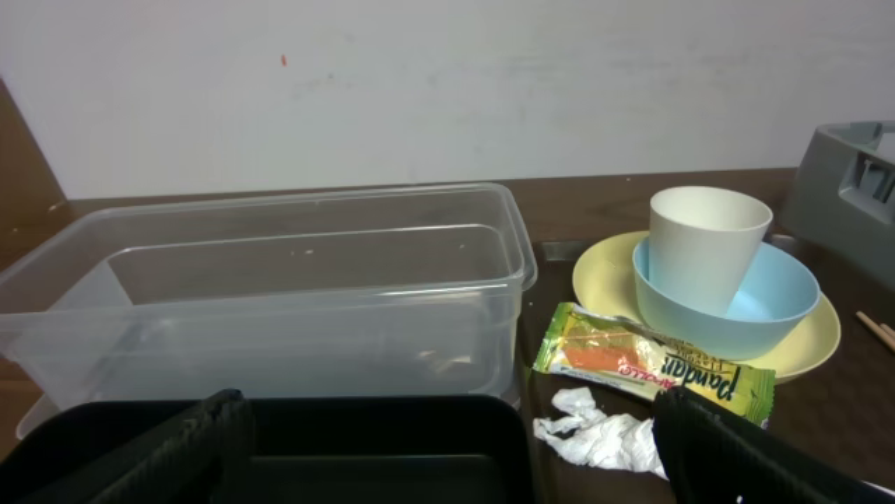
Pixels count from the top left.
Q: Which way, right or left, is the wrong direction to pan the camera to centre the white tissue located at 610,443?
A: Left
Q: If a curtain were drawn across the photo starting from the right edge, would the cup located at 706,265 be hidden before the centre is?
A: Yes
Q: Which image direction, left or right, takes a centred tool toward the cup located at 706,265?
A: Right
